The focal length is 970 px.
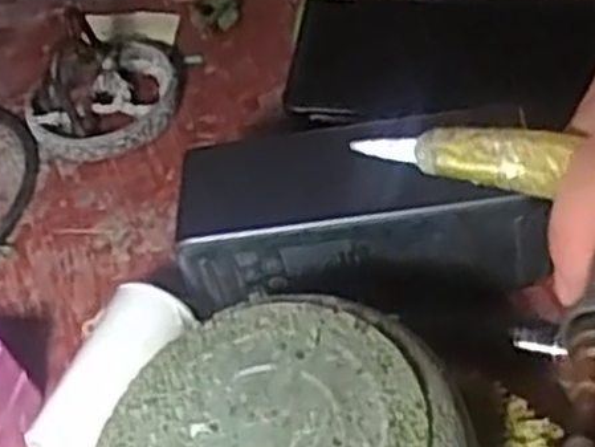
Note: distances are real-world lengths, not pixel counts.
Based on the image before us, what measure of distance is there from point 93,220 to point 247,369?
6.85 inches

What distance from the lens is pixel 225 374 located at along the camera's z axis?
27.6 centimetres

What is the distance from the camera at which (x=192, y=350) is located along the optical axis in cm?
28.3

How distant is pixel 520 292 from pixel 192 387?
142 mm

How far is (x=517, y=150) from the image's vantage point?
0.932 feet

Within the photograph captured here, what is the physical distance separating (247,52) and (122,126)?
0.07 meters

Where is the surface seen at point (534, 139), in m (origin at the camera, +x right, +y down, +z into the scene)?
(0.071, -0.025, 0.283)

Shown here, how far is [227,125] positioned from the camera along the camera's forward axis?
0.46m

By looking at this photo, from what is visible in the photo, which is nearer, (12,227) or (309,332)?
(309,332)

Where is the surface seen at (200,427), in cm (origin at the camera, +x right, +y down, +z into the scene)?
(-2.6, 5.5, 26.8)

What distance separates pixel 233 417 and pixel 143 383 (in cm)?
3.2

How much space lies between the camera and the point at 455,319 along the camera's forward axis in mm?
354

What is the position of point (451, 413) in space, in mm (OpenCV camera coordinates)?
(42, 52, 261)

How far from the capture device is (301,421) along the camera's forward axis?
26.2cm

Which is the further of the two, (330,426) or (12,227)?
(12,227)

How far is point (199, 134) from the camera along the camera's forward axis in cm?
45.2

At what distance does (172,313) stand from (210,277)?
1.9 cm

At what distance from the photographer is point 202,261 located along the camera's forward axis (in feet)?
1.12

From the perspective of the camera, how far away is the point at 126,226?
42.1cm

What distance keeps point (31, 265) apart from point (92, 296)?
3.6cm
